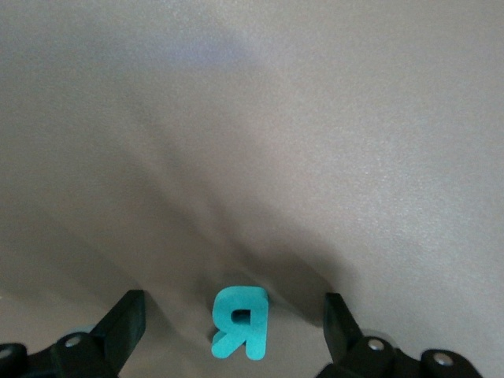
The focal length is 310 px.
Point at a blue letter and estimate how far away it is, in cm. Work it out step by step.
Position in the image: (240, 306)
Endpoints: (239, 347), (241, 287)
Apparent span = √((241 − 239)² + (347 − 287)²) = 60 px
Physical span ≈ 2.9 cm
Distance from the camera = focal length × physical span ÷ apparent span = 310 × 2.9 ÷ 60 = 15.0 cm
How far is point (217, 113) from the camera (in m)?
0.125
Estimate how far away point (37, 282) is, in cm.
14.3
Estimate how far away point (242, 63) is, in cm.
12.1
